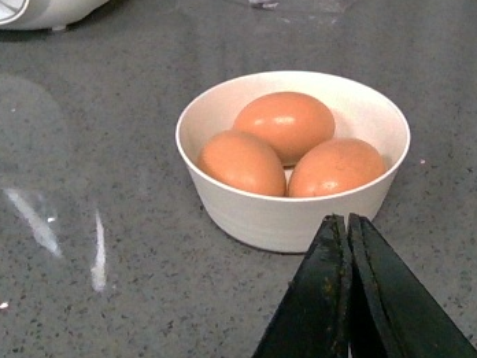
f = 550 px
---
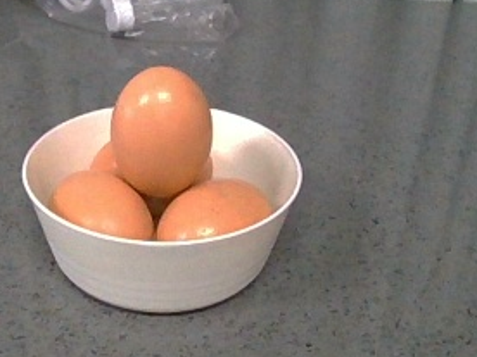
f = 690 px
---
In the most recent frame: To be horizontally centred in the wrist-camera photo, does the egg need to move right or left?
right
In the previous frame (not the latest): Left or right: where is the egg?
right
